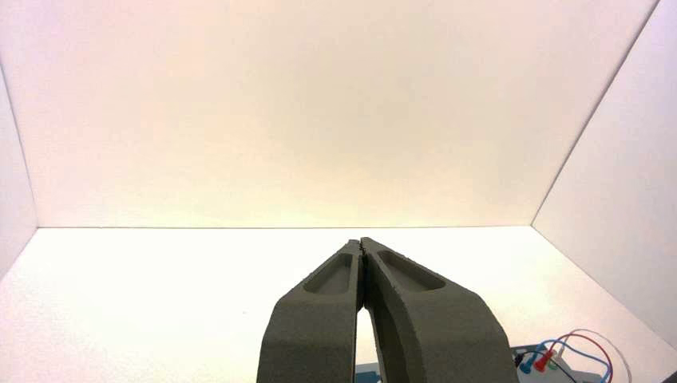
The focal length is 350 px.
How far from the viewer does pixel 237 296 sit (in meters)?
0.544

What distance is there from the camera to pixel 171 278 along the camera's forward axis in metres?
0.546

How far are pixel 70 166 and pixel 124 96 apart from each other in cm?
15.7

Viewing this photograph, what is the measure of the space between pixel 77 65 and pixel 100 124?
8.8cm

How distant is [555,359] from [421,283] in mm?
492

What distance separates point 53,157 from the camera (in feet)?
1.803

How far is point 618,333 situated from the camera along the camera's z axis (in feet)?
2.049

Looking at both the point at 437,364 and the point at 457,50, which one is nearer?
the point at 437,364

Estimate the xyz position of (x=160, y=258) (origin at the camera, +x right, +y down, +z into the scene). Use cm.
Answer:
(-29.9, 11.0, 57.9)

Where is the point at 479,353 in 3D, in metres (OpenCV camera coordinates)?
(0.028, 0.032, 0.068)

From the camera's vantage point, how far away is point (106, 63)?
19.65 inches

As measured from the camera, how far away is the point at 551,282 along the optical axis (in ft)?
2.356

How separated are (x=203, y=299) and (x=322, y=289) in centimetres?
49.8

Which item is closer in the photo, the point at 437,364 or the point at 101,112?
the point at 437,364

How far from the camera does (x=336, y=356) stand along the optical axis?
0.223ft

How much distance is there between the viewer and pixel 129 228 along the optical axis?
626 millimetres

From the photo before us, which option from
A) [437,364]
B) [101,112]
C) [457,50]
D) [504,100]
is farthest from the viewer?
[504,100]

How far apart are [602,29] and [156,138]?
0.820 meters

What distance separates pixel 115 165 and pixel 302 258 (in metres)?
0.359

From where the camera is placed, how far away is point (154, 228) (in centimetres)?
64.1

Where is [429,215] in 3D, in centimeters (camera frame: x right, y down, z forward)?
(20.7, 5.2, 78.4)

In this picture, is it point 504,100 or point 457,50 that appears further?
point 504,100

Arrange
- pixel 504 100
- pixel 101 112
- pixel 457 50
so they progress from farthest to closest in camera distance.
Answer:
pixel 504 100, pixel 457 50, pixel 101 112
